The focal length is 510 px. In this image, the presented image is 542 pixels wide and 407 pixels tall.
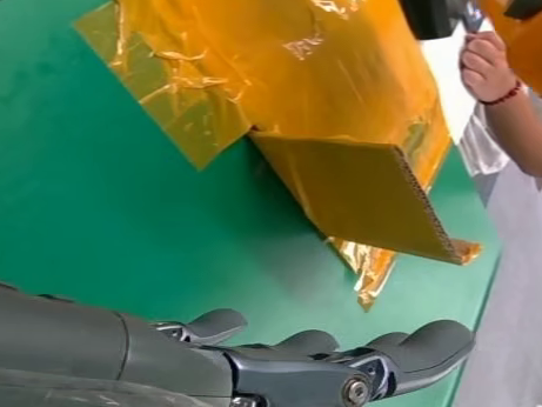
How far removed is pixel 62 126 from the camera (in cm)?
27.5

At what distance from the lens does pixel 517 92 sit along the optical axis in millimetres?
878

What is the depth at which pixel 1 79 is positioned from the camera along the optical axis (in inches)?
10.07

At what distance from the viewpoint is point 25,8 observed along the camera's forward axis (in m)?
0.27

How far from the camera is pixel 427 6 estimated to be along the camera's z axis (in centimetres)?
65.9
